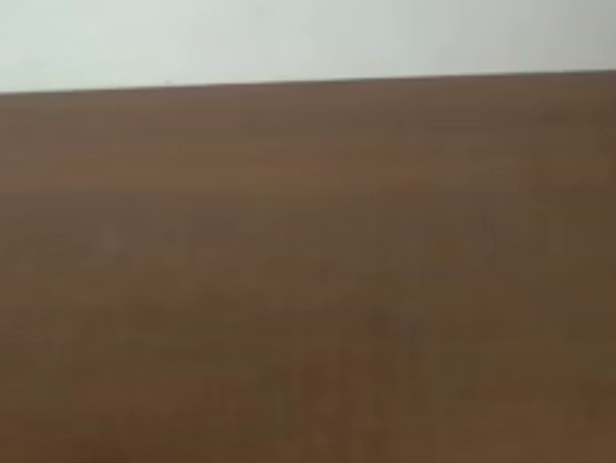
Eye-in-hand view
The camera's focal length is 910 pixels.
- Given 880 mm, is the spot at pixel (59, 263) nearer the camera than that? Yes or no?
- Yes.
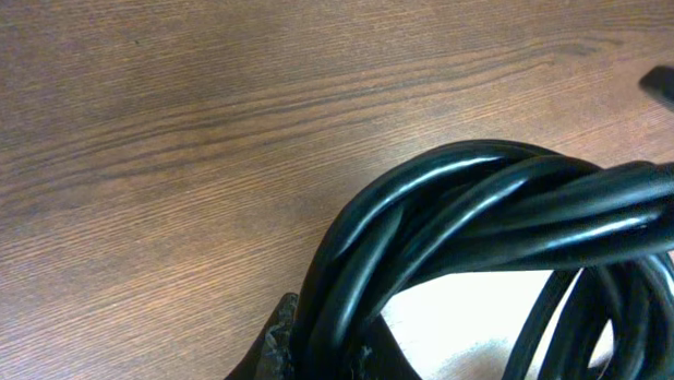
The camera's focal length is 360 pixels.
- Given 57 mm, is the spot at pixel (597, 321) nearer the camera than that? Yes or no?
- No.
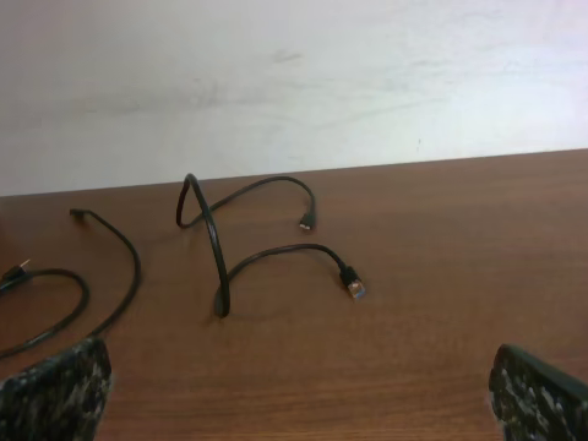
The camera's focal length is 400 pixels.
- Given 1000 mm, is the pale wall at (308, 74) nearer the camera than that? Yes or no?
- Yes.
